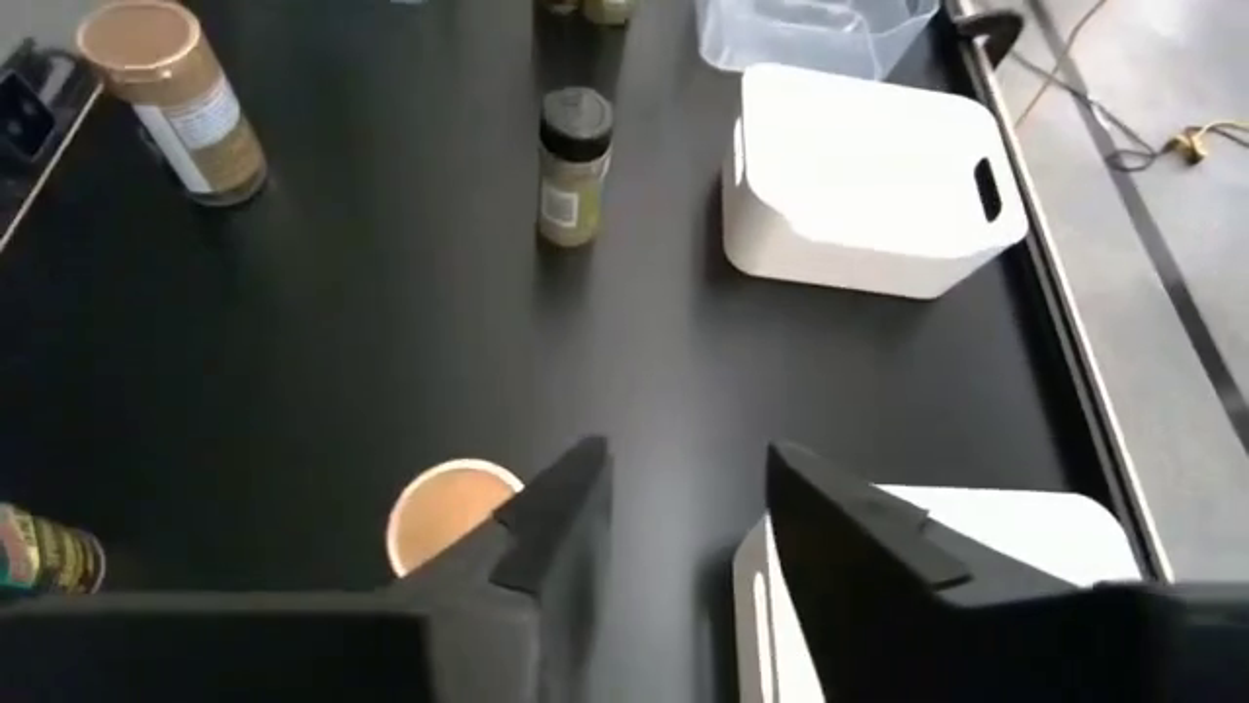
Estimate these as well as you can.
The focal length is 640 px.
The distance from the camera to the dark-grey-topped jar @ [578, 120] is 15 inches.
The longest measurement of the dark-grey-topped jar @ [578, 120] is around 4 inches.
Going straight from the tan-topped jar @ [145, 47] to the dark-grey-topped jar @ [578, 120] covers 9 inches.
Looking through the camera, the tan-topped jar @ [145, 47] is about 13 inches away.
